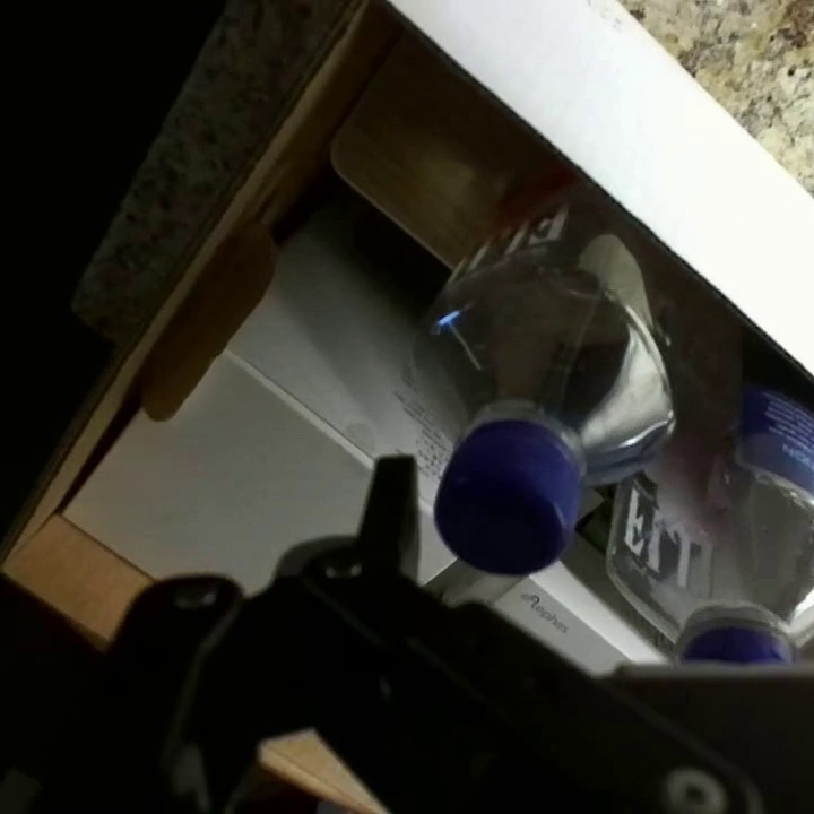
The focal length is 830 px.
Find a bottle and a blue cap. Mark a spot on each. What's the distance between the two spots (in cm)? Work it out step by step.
Bottle: pixel (736, 561), depth: about 22.3 cm
Blue cap: pixel (736, 646), depth: about 20.5 cm
Gap in the image plane: about 1.8 cm
Depth gap = 22.3 - 20.5 = 1.8 cm
Total distance = sqrt(gap in the image plane^2 + depth gap^2) = sqrt(1.8^2 + 1.8^2) = 2.5 cm
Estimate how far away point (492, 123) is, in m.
0.310
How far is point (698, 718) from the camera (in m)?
0.089
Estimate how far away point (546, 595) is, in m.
0.364
